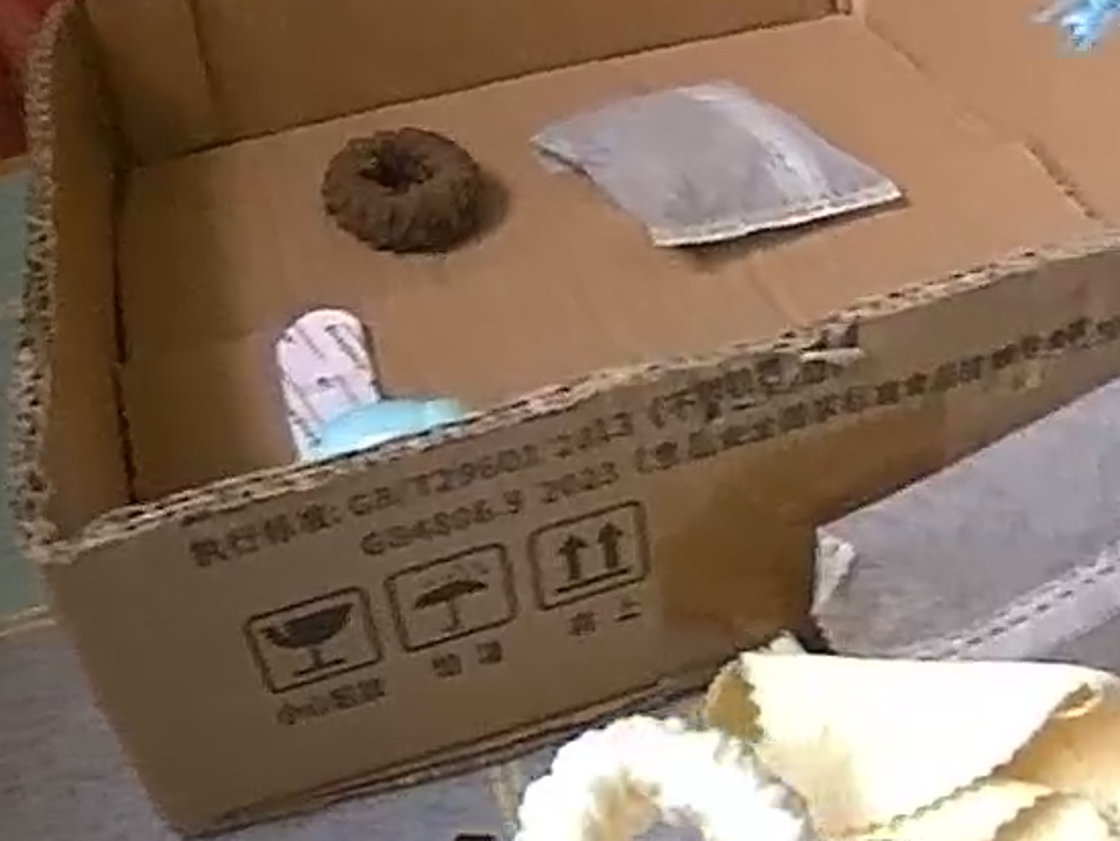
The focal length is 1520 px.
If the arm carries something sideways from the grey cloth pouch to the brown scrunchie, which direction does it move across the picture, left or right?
Left.
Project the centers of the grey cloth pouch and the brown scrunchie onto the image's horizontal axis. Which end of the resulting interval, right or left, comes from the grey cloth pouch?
Right.
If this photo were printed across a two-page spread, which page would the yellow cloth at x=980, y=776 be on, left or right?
Right.
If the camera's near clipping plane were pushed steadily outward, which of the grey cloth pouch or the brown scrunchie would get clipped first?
The grey cloth pouch.
